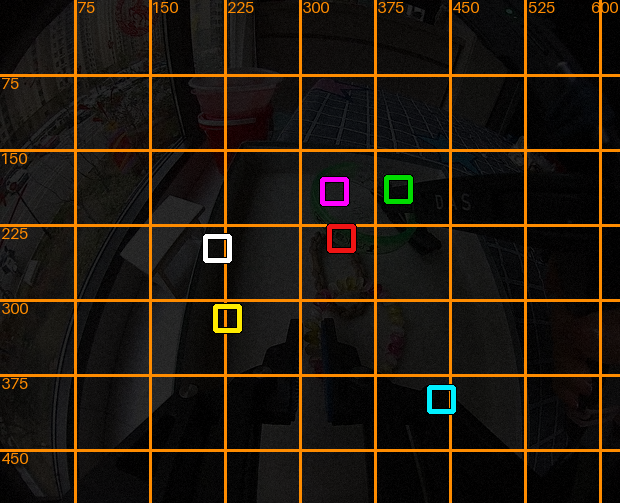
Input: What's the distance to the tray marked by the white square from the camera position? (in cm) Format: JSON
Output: {"result_cm": 15.2}
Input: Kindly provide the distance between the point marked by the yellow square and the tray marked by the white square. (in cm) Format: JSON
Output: {"result_cm": 4.7}
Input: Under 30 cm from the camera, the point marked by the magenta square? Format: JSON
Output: {"result": true}
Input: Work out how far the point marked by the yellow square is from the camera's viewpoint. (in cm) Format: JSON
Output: {"result_cm": 14.3}
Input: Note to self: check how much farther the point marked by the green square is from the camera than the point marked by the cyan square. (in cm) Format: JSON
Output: {"result_cm": 8.5}
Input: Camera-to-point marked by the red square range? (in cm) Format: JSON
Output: {"result_cm": 14.1}
